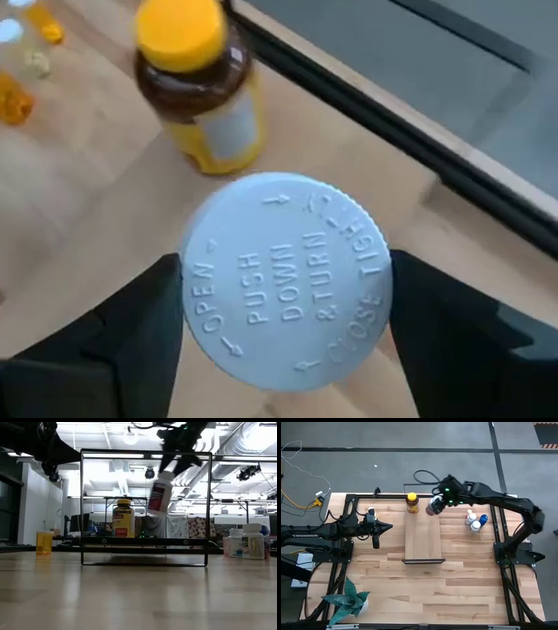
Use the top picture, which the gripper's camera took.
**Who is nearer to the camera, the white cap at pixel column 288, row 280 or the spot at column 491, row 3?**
the white cap at pixel column 288, row 280

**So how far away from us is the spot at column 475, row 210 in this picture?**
~360mm

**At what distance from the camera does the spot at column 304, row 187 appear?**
~101mm

